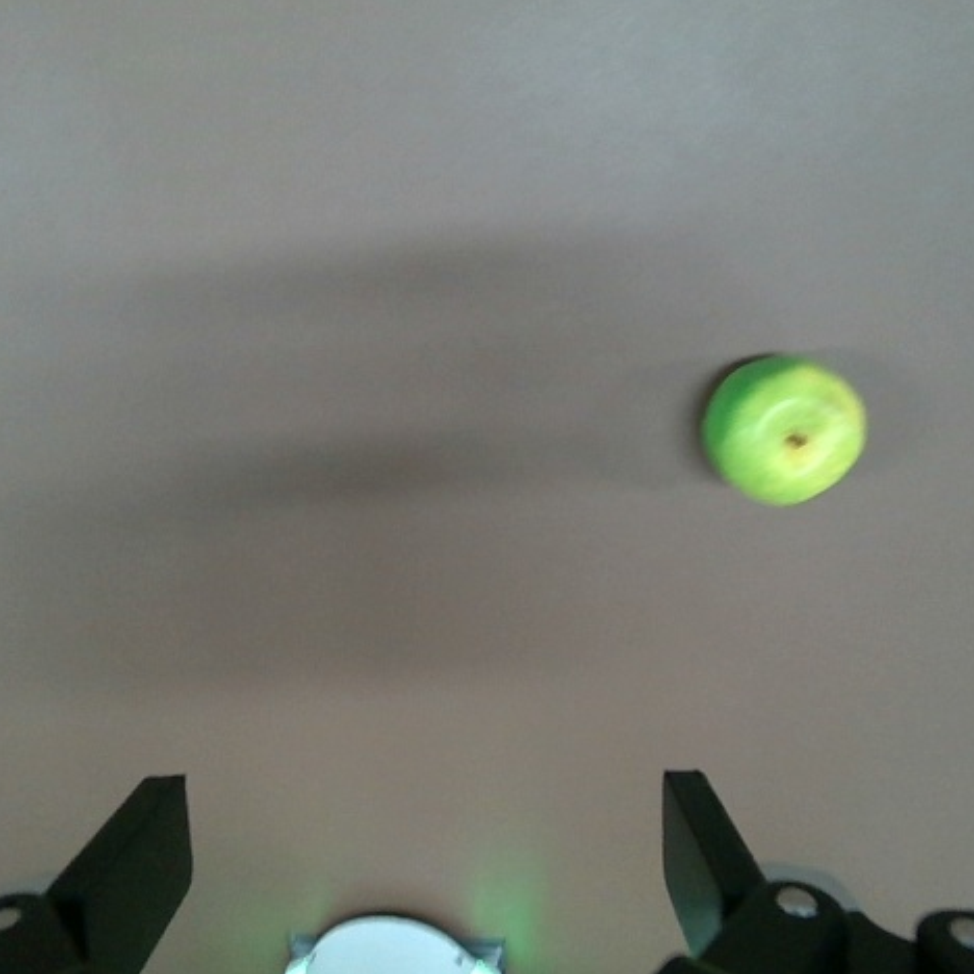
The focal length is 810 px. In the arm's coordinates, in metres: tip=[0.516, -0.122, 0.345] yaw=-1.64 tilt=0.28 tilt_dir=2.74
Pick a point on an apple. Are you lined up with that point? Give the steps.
Apple: pixel (787, 431)
Spot straight below the gripper: (510, 376)
Error right in the image ≈ 0.148 m
Error up in the image ≈ -0.012 m
Image right, in the arm's axes = (cos(yaw), sin(yaw)) = (cos(-1.64), sin(-1.64)) = (-0.069, -0.998)
Image up, in the arm's axes = (-sin(yaw), cos(yaw)) = (0.998, -0.069)
Move = error right · image right + error up · image up = 0.148 · (-0.069, -0.998) + (-0.012) · (0.998, -0.069) = (-0.022, -0.147) m
New position = tip + move = (0.516, -0.122) + (-0.022, -0.147) = (0.494, -0.269) m
Length of the move = √((-0.022)² + (-0.147)²) = 0.149 m
Lined up (within 0.02 m)? 0.149 ≥ 0.02, so no
